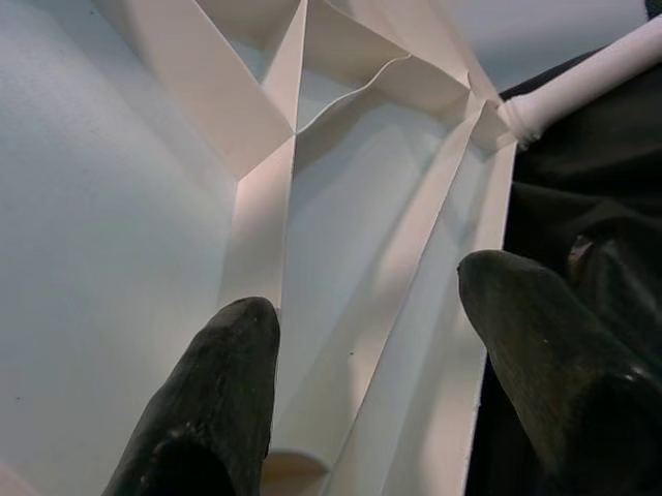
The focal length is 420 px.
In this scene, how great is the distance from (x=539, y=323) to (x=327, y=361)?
7.8 cm

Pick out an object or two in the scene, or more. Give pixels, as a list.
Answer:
- thinner white leg (579, 71)
- tabletop (341, 207)

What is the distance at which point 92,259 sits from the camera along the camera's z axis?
108mm

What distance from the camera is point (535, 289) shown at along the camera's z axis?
74 millimetres

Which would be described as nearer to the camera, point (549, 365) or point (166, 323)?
point (549, 365)

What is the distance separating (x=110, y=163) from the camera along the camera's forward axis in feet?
0.411

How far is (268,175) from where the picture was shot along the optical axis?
0.144m

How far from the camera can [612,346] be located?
6.1 centimetres

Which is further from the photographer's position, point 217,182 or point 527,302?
point 217,182

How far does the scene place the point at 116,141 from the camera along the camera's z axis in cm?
13.0

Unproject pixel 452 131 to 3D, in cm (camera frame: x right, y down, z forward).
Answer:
(8.0, -7.4, 27.6)

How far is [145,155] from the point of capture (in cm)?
13.6

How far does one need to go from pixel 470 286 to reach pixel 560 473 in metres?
0.041

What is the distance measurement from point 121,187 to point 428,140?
0.627ft

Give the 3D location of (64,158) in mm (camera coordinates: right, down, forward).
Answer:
(-74, -24, 116)

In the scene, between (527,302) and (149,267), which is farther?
(149,267)

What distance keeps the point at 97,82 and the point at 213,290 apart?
0.257 ft

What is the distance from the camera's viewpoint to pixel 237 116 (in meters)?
0.151
